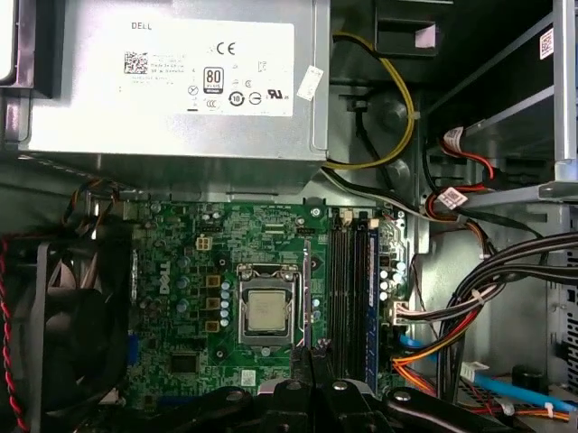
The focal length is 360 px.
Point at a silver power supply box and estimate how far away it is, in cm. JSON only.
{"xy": [190, 95], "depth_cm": 15.6}
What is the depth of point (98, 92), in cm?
15.4
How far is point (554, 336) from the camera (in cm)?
32.4
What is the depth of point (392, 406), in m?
0.101
